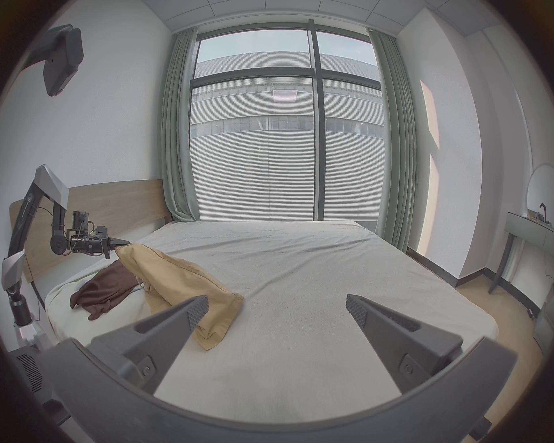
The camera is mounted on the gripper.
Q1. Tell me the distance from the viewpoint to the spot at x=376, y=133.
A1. Somewhere near 1.28 m.

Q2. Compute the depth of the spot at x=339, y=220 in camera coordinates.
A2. About 1.49 m from the camera.

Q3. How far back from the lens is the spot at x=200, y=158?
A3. 1.46 m.

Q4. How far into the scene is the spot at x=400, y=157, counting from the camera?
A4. Its depth is about 1.20 m.

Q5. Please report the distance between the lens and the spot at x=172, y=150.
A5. Roughly 1.22 m from the viewpoint.

